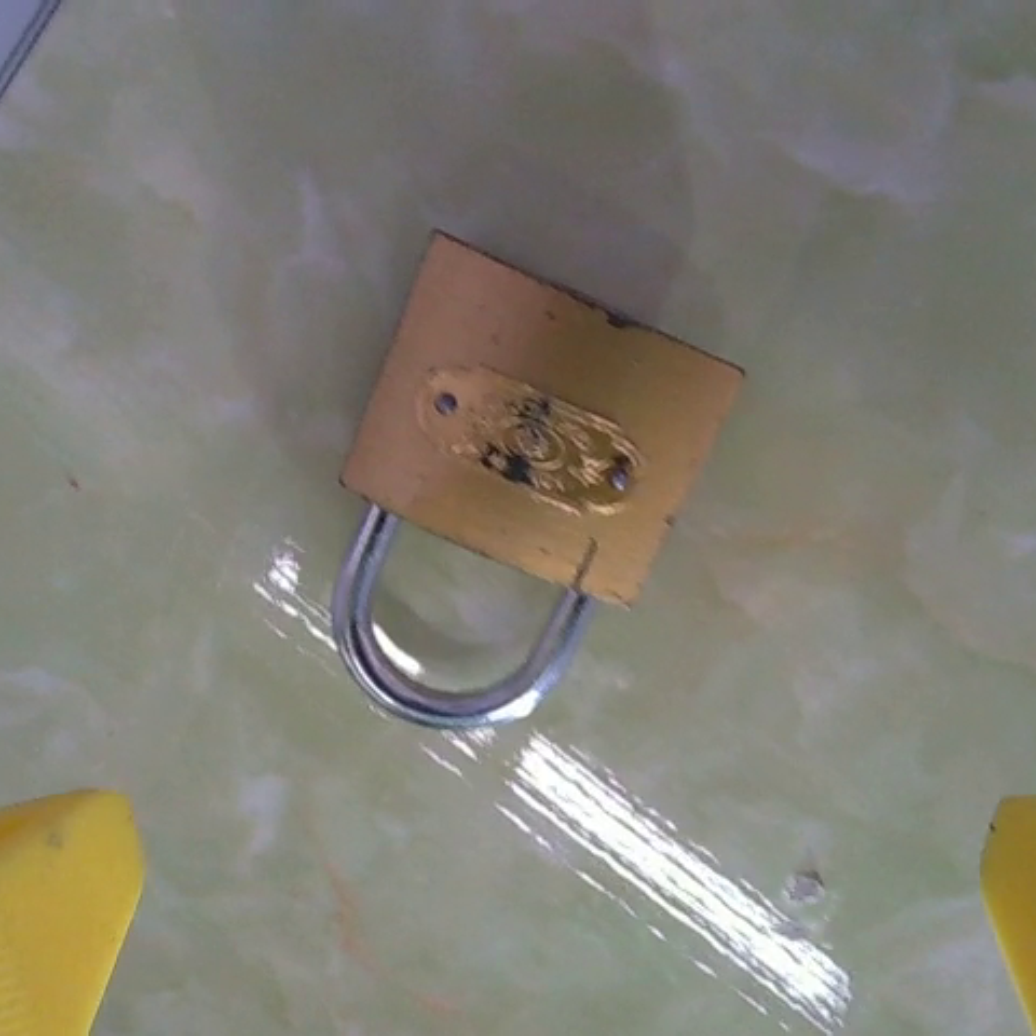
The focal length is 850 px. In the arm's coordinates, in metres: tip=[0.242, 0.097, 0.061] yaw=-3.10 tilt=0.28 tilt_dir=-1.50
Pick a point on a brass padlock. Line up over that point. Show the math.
Brass padlock: pixel (540, 426)
Going straight down, the gripper lands at: (562, 640)
Offset right in the picture ≈ -0.004 m
Offset up in the picture ≈ 0.035 m
Picture right, in the arm's axes = (cos(yaw), sin(yaw)) = (cos(-3.10), sin(-3.10)) = (-0.999, -0.042)
Picture up, in the arm's axes = (-sin(yaw), cos(yaw)) = (0.042, -0.999)
Move = offset right × picture right + offset up × picture up = -0.004 × (-0.999, -0.042) + 0.035 × (0.042, -0.999) = (0.005, -0.035) m
New position = tip + move = (0.242, 0.097) + (0.005, -0.035) = (0.247, 0.062) m
Length of the move = √(0.005² + (-0.035)²) = 0.035 m
Already lined up (within 0.02 m)? 0.035 ≥ 0.02, so no
